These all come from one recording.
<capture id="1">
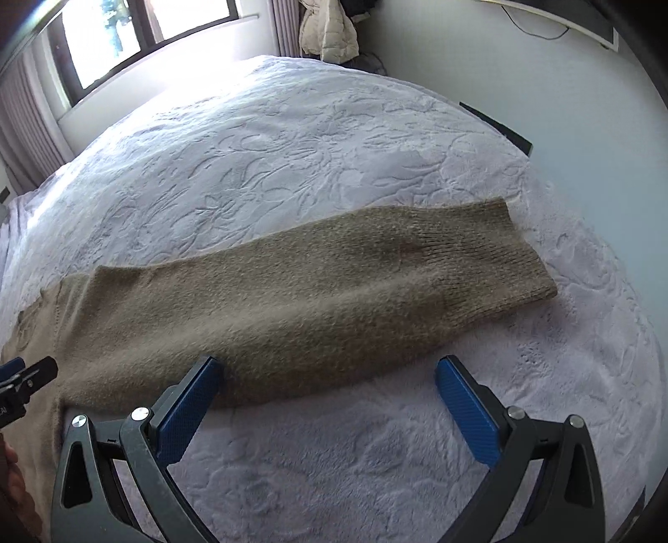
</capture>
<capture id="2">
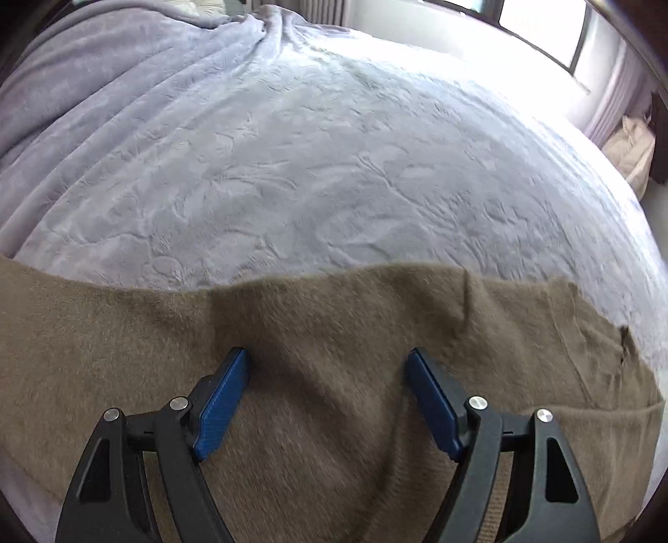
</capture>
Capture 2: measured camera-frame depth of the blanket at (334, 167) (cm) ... 18
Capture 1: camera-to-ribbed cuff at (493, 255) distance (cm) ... 13
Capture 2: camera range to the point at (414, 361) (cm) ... 10
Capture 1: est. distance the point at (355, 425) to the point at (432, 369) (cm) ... 5
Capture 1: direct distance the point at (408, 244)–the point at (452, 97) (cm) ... 131
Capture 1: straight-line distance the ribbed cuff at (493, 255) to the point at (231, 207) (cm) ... 22
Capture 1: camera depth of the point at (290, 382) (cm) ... 12
